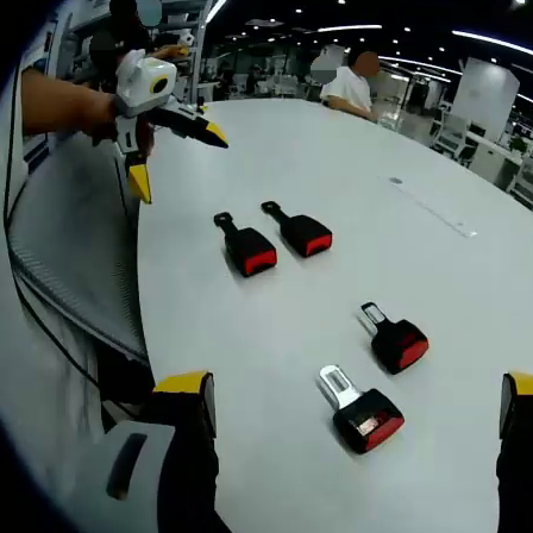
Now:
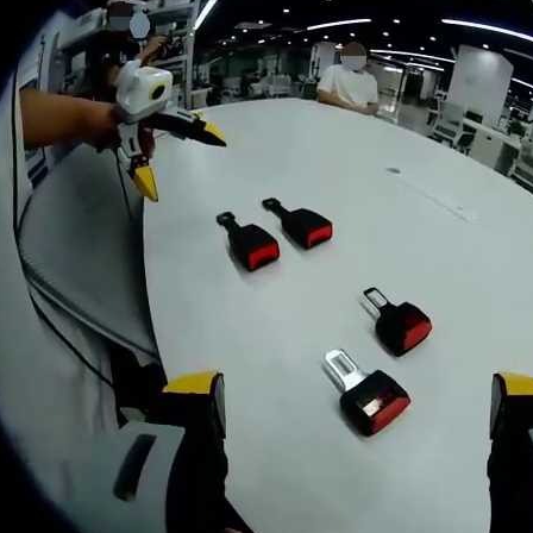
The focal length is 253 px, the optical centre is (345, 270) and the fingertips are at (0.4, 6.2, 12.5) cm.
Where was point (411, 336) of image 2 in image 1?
[407, 355]
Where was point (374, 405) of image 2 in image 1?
[368, 424]
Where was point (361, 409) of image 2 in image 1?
[355, 428]
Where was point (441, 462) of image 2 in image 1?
[434, 480]
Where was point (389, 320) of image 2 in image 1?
[386, 337]
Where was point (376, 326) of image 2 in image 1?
[372, 342]
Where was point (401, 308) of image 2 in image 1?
[399, 326]
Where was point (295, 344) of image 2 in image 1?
[289, 355]
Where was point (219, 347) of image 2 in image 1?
[211, 352]
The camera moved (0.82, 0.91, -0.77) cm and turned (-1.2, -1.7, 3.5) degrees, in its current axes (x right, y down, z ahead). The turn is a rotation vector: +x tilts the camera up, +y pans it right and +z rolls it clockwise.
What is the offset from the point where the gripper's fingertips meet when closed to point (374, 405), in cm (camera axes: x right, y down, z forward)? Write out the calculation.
Same point in image 1: (368, 424)
Lens distortion: too large to triangulate
Depth by eye ~ 19.4 cm
Right of the camera ~ 2.5 cm
Down from the camera ~ 11.5 cm
Offset = (right, down, depth) - fingertips = (2.5, 11.5, 19.4) - (0.4, 6.2, 12.5) = (2.1, 5.3, 6.9) cm
Would the fingertips close on that exact spot? no
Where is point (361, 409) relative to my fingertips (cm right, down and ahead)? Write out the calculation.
Same point in image 1: (355, 428)
Lens distortion: too large to triangulate
Depth by eye ~ 19.1 cm
Right of the camera ~ 1.3 cm
Down from the camera ~ 11.7 cm
Offset = (right, down, depth) - fingertips = (1.3, 11.7, 19.1) - (0.4, 6.2, 12.5) = (0.9, 5.5, 6.6) cm
Would the fingertips close on that exact spot? no
